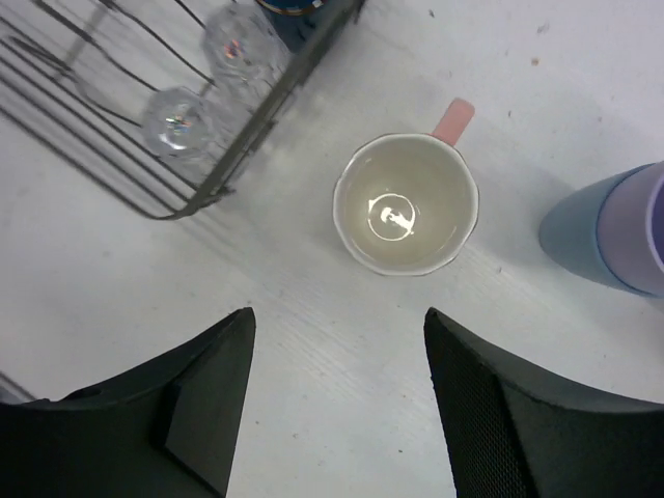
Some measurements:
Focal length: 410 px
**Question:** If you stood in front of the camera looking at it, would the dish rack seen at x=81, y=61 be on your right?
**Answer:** Yes

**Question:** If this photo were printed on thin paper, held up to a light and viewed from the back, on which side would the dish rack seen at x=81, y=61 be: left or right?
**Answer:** Right

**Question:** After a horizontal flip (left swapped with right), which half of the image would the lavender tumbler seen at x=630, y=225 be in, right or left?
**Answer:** Left

